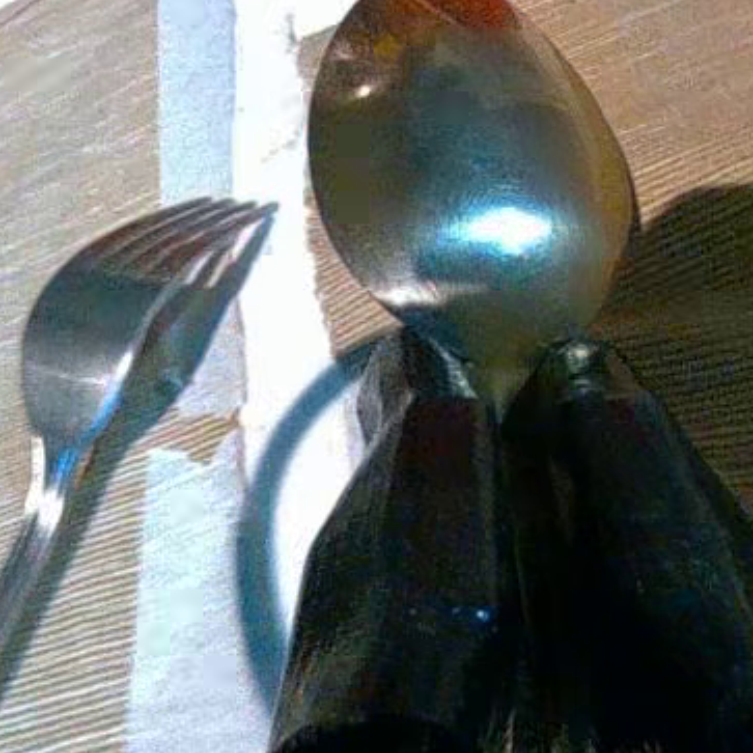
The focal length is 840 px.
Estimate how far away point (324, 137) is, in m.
0.10
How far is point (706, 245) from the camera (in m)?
0.11
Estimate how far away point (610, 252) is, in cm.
10.7
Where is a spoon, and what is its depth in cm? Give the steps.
Location: (469, 169)
Edge pixels: (333, 40), (601, 308)
Size in the image = √((601 - 333)² + (308 - 40)²) = 379 px
Real size ≈ 4.8 cm
Depth = focal length × real size / size in the image = 840 × 4.8 / 379 = 10.6 cm
